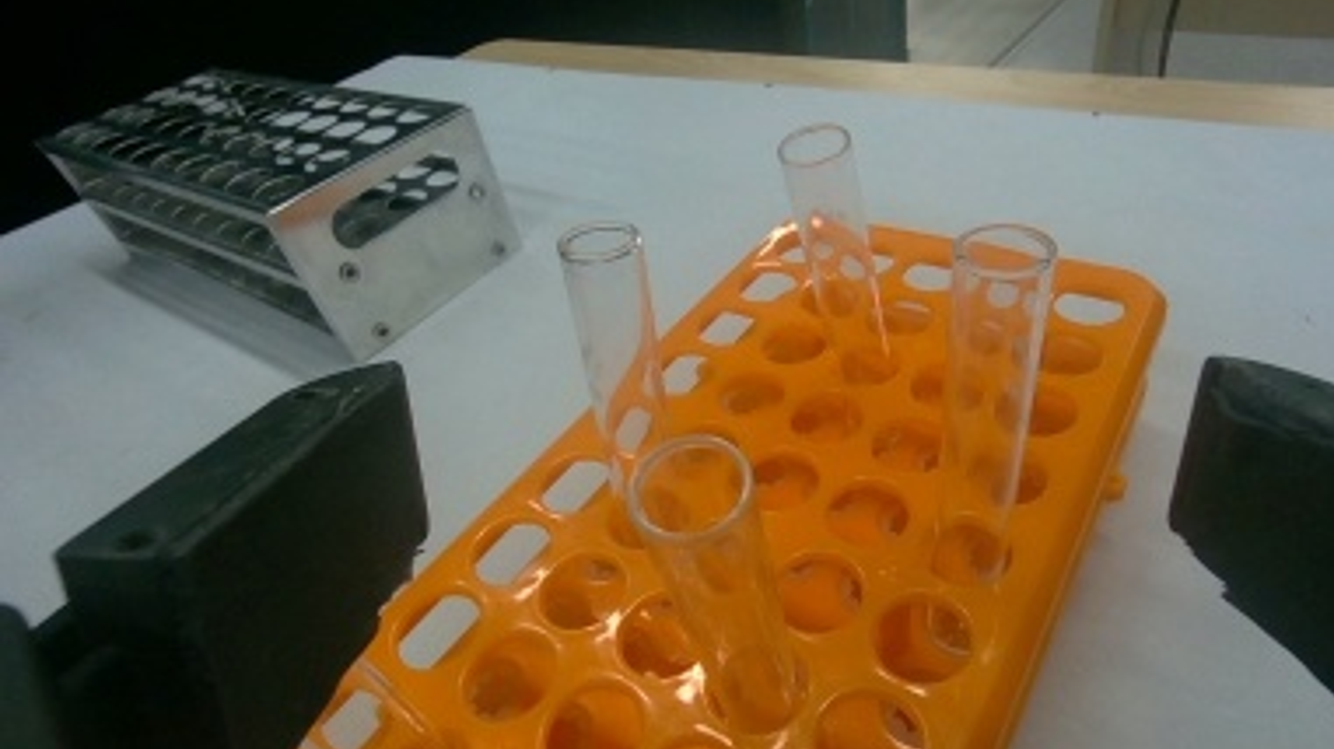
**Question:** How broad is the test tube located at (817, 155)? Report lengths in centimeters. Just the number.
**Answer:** 1.3

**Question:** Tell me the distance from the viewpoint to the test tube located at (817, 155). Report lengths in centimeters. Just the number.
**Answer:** 15.9

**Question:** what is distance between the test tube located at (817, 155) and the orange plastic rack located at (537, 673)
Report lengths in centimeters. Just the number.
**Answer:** 12.1

